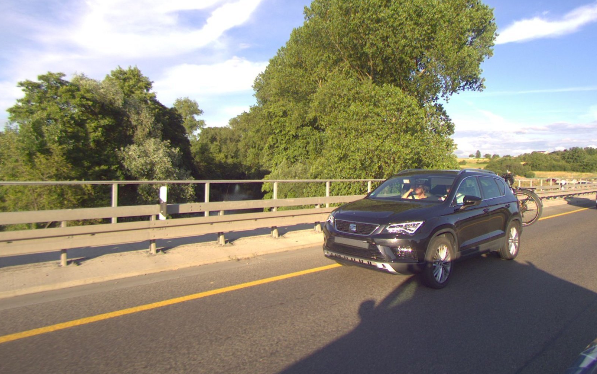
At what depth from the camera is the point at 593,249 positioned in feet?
24.6

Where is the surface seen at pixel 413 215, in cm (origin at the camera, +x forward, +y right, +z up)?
(486, 151, -36)

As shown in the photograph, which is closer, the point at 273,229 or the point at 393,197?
the point at 393,197

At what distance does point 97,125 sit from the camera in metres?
40.5

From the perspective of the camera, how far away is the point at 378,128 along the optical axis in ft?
92.1

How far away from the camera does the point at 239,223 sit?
7234mm

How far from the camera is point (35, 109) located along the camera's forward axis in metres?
36.8

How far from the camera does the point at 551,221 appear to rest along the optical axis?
1176cm

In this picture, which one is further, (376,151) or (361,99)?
(361,99)

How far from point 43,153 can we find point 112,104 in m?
12.2

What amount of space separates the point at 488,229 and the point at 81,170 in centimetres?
3888

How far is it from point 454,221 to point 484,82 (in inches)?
1532

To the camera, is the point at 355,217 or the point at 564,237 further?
the point at 564,237

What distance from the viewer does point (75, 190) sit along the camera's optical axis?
33.4 meters

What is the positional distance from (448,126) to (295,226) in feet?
101

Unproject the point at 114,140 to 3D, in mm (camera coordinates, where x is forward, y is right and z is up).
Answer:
(44496, -22368, 5476)

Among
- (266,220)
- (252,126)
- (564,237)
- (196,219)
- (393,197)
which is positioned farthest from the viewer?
(252,126)

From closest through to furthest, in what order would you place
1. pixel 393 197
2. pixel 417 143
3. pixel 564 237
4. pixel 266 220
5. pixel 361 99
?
1. pixel 393 197
2. pixel 266 220
3. pixel 564 237
4. pixel 417 143
5. pixel 361 99

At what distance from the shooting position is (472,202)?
5.51 metres

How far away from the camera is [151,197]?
47.6 m

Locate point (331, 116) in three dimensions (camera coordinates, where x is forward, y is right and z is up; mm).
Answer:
(33025, 3045, 6127)

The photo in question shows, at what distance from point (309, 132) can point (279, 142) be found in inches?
394

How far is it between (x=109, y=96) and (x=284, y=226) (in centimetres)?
3914
